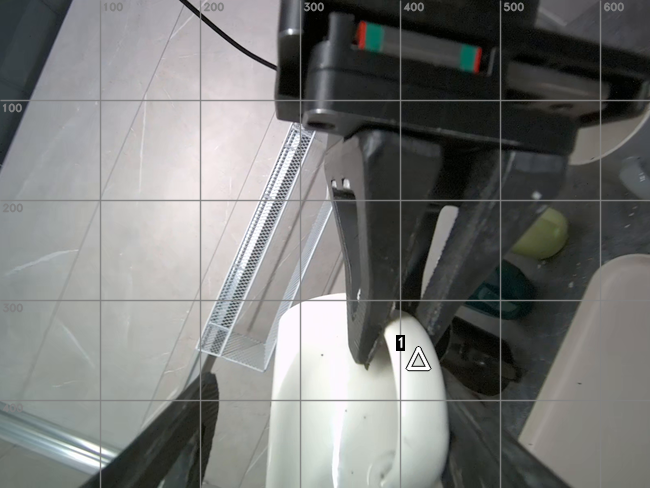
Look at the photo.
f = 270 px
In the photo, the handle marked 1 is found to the right of the gripper.
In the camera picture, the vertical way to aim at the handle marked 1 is up.
